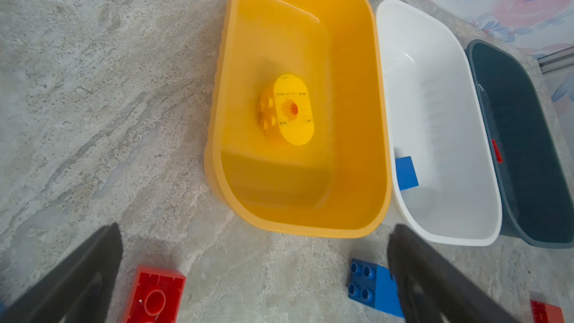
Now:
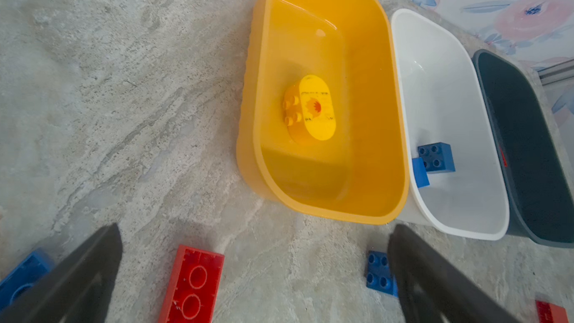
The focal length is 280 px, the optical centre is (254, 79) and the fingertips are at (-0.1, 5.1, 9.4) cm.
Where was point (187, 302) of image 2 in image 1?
out of view
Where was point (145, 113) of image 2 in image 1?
[101, 122]
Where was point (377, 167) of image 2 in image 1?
[358, 172]
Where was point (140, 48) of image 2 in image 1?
[97, 50]
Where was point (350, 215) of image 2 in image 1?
[324, 229]
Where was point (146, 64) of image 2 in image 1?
[103, 68]
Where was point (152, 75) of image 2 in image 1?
[111, 80]
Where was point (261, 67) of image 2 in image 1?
[224, 68]
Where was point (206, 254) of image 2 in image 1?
[166, 276]
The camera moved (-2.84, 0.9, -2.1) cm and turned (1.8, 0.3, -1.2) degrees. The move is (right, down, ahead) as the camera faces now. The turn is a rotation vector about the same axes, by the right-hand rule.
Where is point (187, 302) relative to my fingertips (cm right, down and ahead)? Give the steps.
In image 1: out of view, so can't triangulate
Depth ≈ 19.3 cm
Right of the camera ≈ -4.6 cm
Down from the camera ≈ 14.4 cm
Offset = (right, down, depth) - fingertips = (-4.6, 14.4, 19.3) - (-0.1, 5.1, 9.4) = (-4.5, 9.3, 9.9) cm
Is that point where the fingertips would close? no
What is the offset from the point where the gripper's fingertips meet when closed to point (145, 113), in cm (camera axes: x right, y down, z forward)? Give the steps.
In image 1: (101, 122)
Lens distortion: small
Corrected for the turn = (101, 122) rotated by (-1.8, -0.3, 1.2) degrees = (97, 128)
Shift in x = 97 - 145 = -48 px
Pixels from centre = 97 - 254 = -157 px
Depth = (focal length * move right - pixels from centre * move ahead) / shift = (280 * (-2.84) - (-157) * (-2.1)) / (-48) = (-795.2 - 329.7) / (-48) = -1124.9 / (-48) = 23.4 cm
Right of the camera ≈ -9.1 cm
Down from the camera ≈ 2.6 cm
Offset = (right, down, depth) - fingertips = (-9.1, 2.6, 23.4) - (-0.1, 5.1, 9.4) = (-9.0, -2.5, 14.0) cm
Is that point where the fingertips would close? no
